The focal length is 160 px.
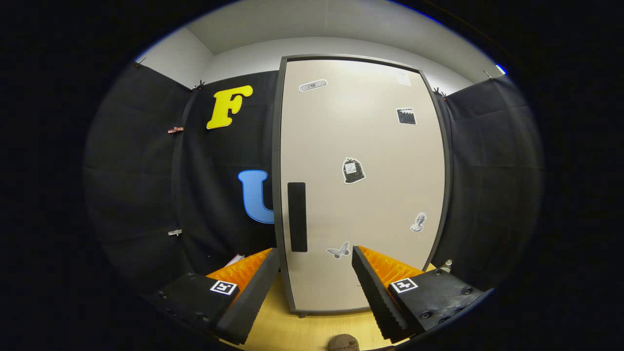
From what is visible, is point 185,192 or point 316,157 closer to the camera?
point 316,157

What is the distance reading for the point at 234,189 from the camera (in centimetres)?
70.6

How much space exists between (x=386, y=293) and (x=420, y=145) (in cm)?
30.0

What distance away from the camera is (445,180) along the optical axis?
0.256 meters

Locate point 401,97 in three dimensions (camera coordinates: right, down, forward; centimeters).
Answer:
(17.8, -20.3, 25.4)

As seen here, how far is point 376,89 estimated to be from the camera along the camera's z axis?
256 millimetres

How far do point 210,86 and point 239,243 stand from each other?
42.65 inches

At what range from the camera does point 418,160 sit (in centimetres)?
26.1

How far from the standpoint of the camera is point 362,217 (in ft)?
0.901

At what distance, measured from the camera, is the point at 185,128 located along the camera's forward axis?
0.635 meters

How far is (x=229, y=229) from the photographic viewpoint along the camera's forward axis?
2.310 ft

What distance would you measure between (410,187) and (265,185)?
24.45 inches

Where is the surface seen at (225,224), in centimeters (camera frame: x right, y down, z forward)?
(-46.3, 24.7, 69.9)

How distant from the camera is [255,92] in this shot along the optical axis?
2.220 feet

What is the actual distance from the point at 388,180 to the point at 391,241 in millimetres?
143

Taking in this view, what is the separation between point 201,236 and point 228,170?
0.457 meters

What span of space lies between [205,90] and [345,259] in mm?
1163

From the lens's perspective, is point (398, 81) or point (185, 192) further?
point (185, 192)

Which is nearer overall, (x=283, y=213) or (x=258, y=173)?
(x=283, y=213)

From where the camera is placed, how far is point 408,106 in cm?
25.4

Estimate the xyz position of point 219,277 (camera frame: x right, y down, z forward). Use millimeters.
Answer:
(-67, 76, 76)
